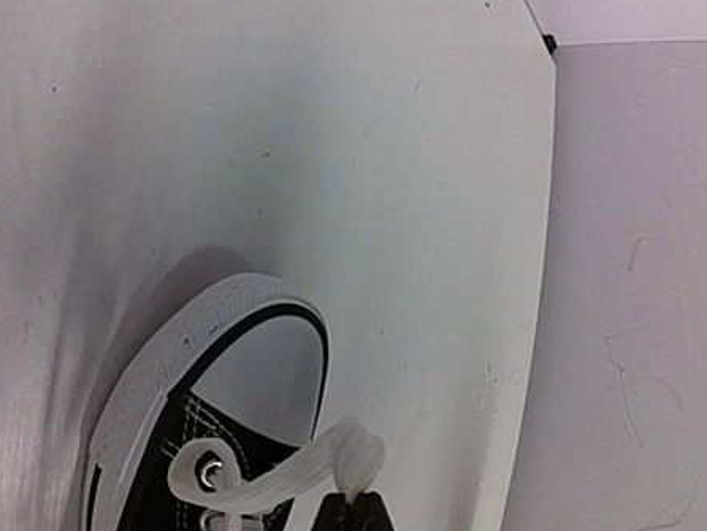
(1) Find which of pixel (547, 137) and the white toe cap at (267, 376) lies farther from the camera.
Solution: pixel (547, 137)
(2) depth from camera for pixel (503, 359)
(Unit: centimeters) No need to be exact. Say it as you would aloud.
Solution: fifty-two centimetres
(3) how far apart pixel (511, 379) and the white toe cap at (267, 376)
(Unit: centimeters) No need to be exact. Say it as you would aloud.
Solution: forty-three centimetres
